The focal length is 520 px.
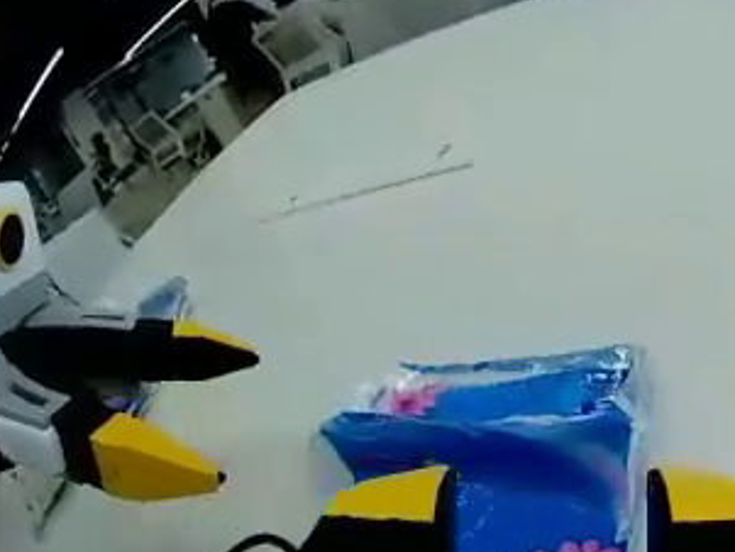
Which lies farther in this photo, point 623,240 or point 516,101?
point 516,101

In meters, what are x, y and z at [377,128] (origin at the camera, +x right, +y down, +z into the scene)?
(0.007, -0.179, 0.619)

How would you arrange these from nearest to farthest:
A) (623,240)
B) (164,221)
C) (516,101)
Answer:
(623,240) < (516,101) < (164,221)

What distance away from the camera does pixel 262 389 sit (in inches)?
13.40

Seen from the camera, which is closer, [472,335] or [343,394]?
[472,335]

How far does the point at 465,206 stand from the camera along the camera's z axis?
367mm

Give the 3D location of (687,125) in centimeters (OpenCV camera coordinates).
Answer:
(21.3, -10.4, 29.2)

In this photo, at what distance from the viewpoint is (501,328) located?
10.16 inches

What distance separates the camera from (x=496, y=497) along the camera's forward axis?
17.6cm

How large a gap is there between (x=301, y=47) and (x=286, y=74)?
0.233 m

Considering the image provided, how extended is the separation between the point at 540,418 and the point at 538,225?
16.1 cm

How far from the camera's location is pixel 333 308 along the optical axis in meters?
0.362

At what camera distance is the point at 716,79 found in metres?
0.316

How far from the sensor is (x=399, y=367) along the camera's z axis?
0.910 feet

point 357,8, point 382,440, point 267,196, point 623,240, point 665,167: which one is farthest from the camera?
point 357,8

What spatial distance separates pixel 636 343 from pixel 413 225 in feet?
0.698

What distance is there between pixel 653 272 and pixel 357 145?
439mm

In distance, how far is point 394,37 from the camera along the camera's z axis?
111.6 cm

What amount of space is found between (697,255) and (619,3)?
1.779ft

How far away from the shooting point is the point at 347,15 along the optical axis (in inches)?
45.86

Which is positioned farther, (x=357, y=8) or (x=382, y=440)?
(x=357, y=8)

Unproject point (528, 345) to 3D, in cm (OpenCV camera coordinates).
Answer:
(7.6, 3.4, 23.9)

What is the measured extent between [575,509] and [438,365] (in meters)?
0.120
